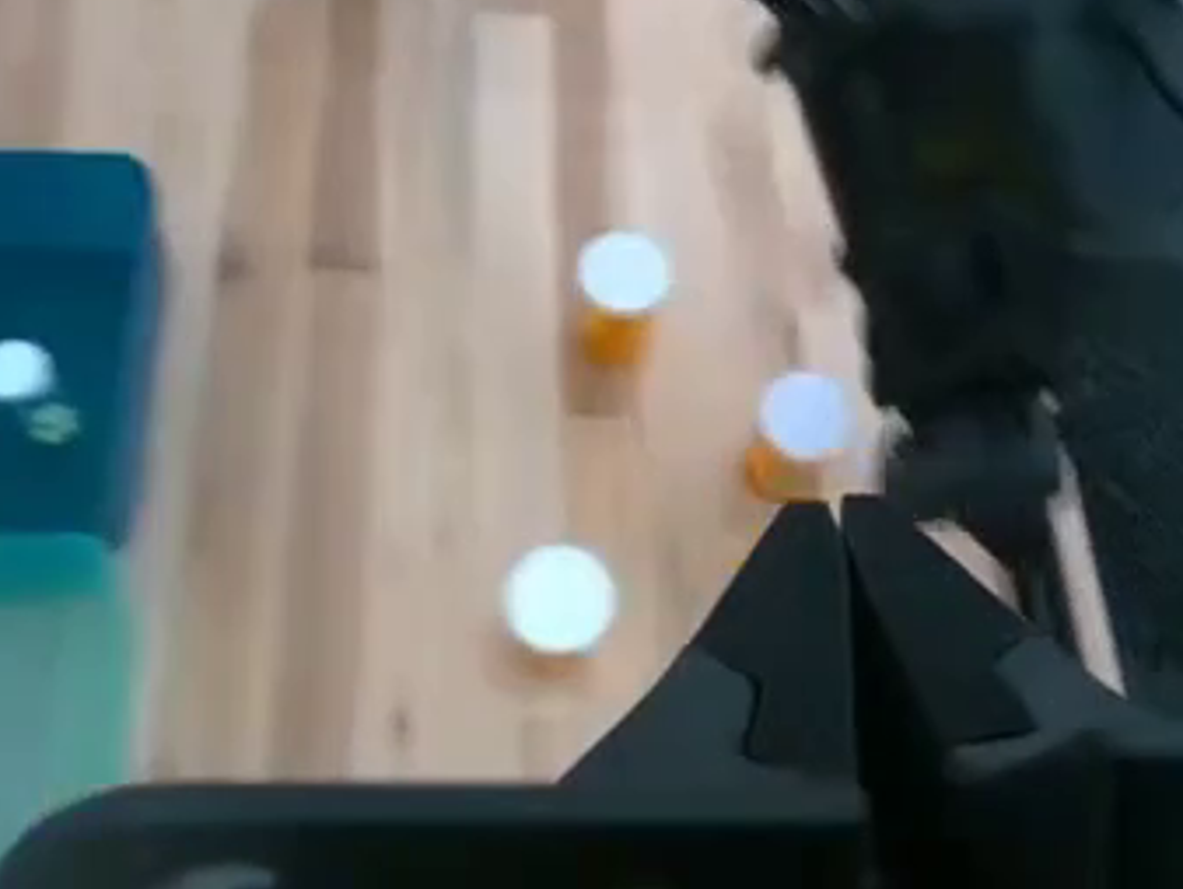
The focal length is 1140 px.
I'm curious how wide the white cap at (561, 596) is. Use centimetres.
approx. 4.6 centimetres
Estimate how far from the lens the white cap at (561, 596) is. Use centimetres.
approx. 47.3 centimetres
